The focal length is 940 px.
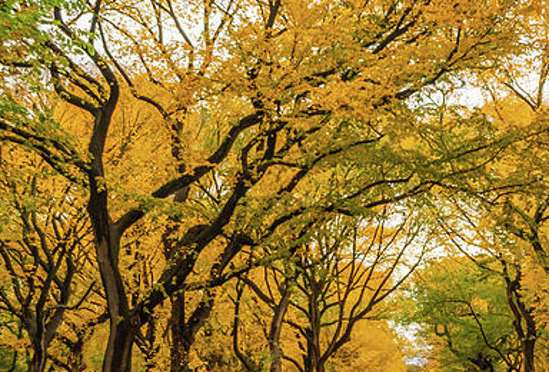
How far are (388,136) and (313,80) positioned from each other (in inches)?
107

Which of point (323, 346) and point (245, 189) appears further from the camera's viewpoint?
point (323, 346)

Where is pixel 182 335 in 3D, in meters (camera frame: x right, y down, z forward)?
(-2.58, 4.23, 26.97)

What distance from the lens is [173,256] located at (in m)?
24.3

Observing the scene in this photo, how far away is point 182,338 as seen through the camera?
26912 millimetres

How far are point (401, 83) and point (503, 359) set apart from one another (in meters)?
38.4

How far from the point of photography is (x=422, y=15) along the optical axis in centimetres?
1841

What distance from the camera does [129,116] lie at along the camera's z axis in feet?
96.9

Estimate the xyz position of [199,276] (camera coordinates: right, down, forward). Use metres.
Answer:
(-2.32, 2.86, 29.91)

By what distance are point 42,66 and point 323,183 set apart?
43.0 ft

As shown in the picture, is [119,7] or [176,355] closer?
[119,7]

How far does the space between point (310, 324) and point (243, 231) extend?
2013 cm

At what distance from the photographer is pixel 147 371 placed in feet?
137

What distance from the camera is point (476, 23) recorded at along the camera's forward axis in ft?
61.5

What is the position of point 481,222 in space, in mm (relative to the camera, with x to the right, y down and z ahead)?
(6604, 1154, 29727)

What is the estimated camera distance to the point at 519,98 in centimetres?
2855

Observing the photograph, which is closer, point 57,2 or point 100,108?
point 57,2

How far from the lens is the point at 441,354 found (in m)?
62.8

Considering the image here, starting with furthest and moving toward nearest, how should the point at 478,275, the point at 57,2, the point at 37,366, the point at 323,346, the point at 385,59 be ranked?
the point at 323,346
the point at 478,275
the point at 37,366
the point at 385,59
the point at 57,2

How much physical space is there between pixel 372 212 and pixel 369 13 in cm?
509

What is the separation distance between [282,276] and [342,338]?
557cm

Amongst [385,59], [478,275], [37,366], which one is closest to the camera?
[385,59]

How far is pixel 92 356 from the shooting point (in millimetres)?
51618
